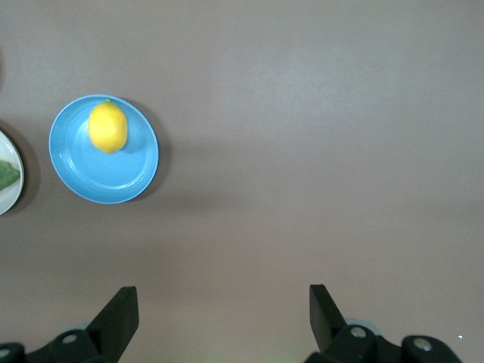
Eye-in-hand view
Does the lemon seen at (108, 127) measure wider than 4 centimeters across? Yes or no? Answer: yes
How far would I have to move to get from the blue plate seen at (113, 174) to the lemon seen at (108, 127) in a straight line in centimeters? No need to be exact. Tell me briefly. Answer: 10 centimeters
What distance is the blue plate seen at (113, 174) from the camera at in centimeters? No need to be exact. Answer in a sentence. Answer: The blue plate seen at (113, 174) sits about 55 centimeters away.
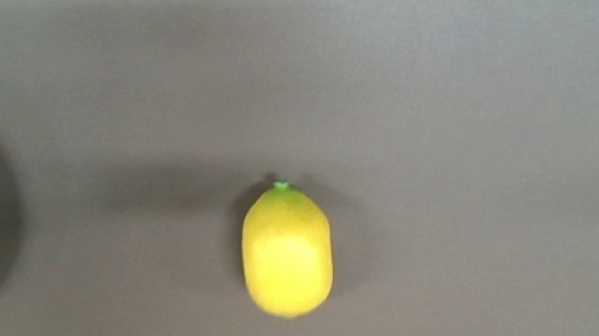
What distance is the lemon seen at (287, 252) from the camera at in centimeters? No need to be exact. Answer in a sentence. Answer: The lemon seen at (287, 252) sits about 35 centimeters away.
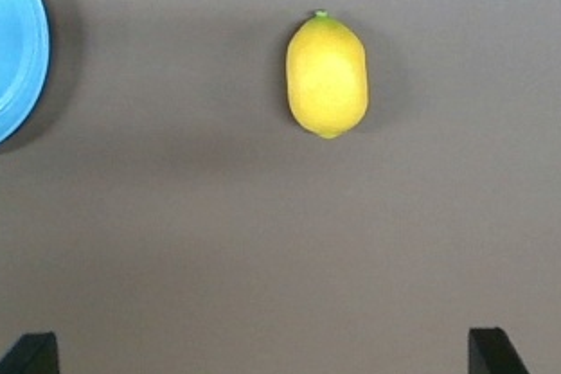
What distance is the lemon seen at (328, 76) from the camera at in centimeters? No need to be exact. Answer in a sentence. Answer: The lemon seen at (328, 76) sits about 48 centimeters away.
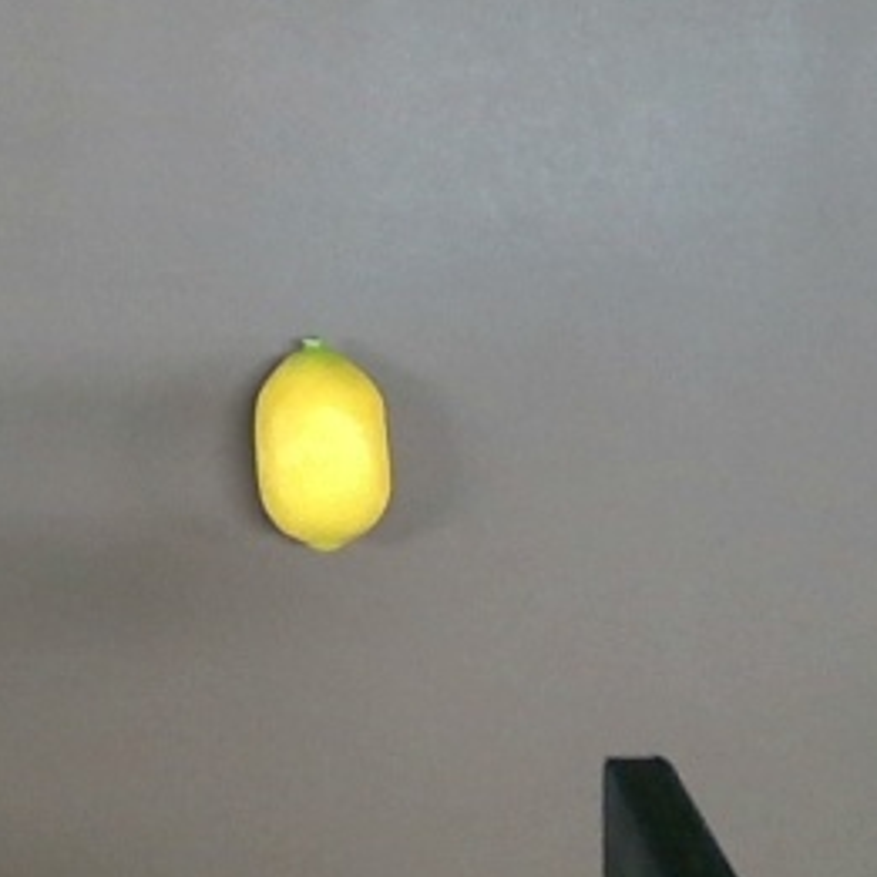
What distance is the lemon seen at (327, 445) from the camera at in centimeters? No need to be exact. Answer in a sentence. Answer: The lemon seen at (327, 445) sits about 54 centimeters away.
